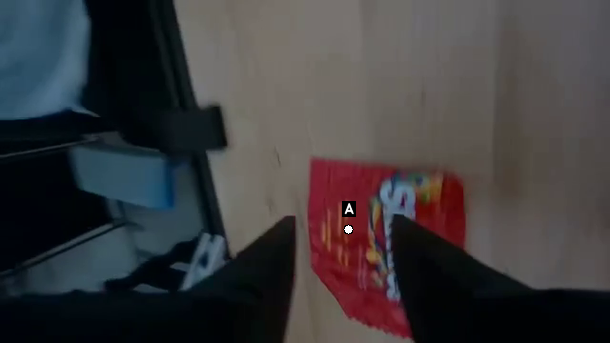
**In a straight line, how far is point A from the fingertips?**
about 3.2 centimeters

